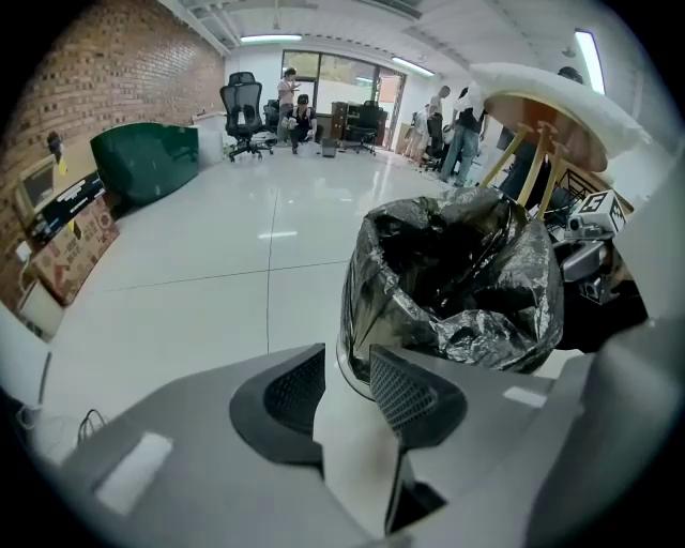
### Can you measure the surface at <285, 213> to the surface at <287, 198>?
Roughly 20.0 centimeters in a straight line.

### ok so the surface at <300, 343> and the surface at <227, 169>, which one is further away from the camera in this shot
The surface at <227, 169> is further.

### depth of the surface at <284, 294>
Roughly 43.9 centimeters.

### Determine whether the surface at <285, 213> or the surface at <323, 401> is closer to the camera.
The surface at <323, 401> is the nearer one.

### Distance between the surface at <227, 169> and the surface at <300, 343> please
Roughly 202.0 centimeters.

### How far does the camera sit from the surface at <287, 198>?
89.4 centimeters from the camera.

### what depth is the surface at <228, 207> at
77.3 centimeters, roughly.

